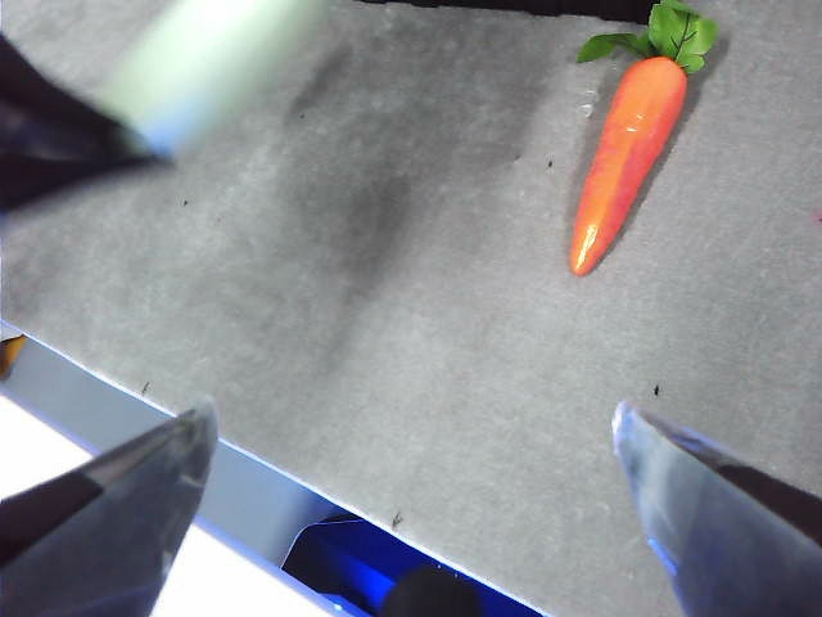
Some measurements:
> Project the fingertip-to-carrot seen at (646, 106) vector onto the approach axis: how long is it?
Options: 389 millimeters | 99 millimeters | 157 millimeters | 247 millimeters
247 millimeters
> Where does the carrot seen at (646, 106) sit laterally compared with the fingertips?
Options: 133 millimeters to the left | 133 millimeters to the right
133 millimeters to the right
